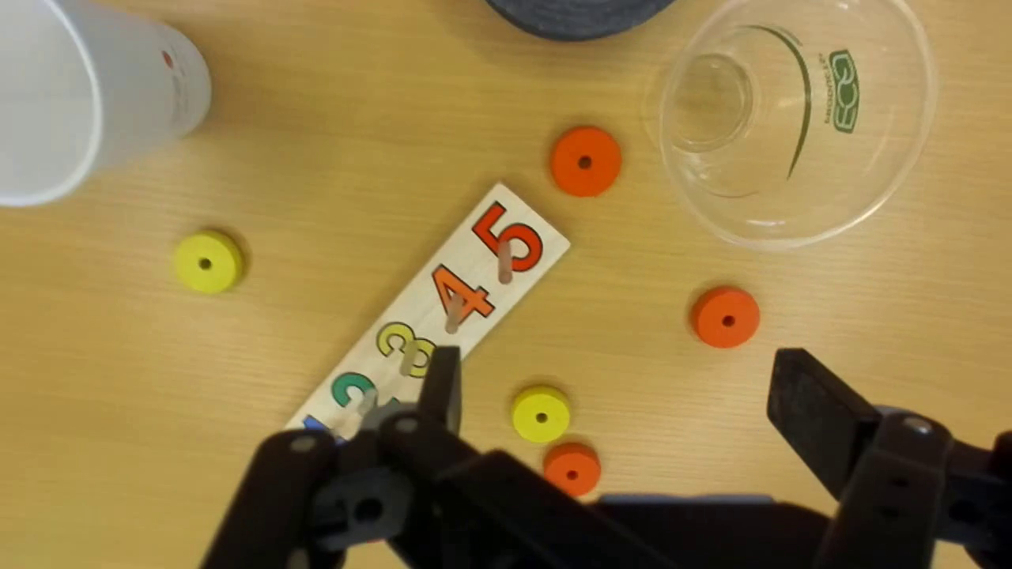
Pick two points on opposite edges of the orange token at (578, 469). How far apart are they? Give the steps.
Real size ≈ 3.8 cm
Endpoints: (549, 449), (597, 482)
Size in pixels = √((597 - 549)² + (482 - 449)²) = 58 px
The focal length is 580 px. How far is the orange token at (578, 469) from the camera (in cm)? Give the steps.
Distance from the camera = focal length × real size / size in pixels = 580 × 3.8 / 58 = 38.0 cm
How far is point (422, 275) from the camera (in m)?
0.329
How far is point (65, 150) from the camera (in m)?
0.225
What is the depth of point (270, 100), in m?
0.309
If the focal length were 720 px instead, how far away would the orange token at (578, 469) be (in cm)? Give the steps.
Distance from the camera = focal length × real size / size in pixels = 720 × 3.8 / 58 = 47.2 cm
